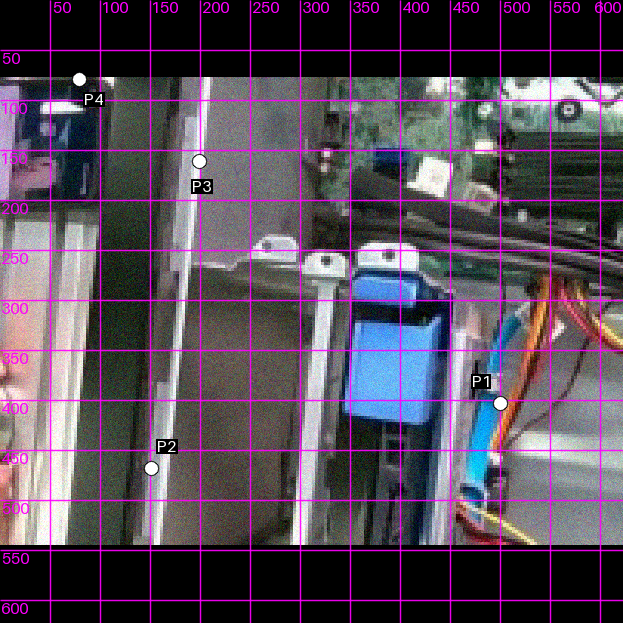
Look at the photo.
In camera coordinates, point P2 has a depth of 7.2 inches.
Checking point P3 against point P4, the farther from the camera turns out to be point P4.
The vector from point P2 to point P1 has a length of 6.0 inches.
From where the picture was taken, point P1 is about 10.4 inches away.
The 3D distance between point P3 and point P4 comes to 10.2 inches.
